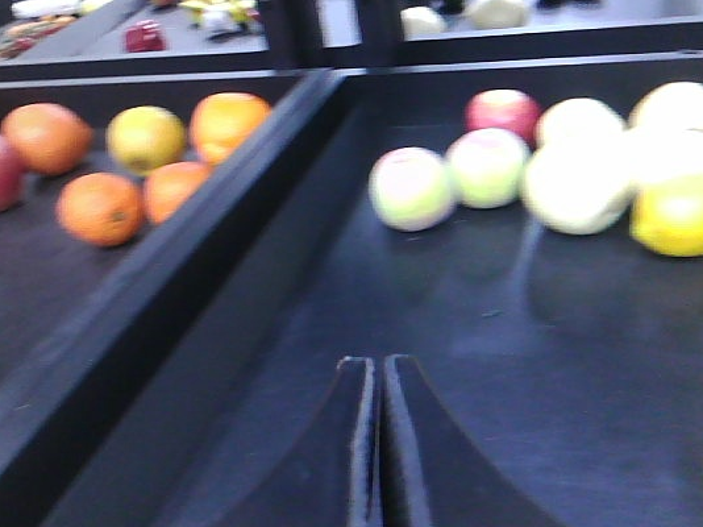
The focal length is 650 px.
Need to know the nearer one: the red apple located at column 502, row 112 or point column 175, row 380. Point column 175, row 380
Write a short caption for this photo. Round fruits in red, orange, yellow and pale green sit in dark bins.
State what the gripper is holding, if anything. The gripper isn't holding anything.
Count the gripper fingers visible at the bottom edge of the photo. Two fingers
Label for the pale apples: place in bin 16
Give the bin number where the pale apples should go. Bin 16
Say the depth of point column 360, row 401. About 3.9 inches
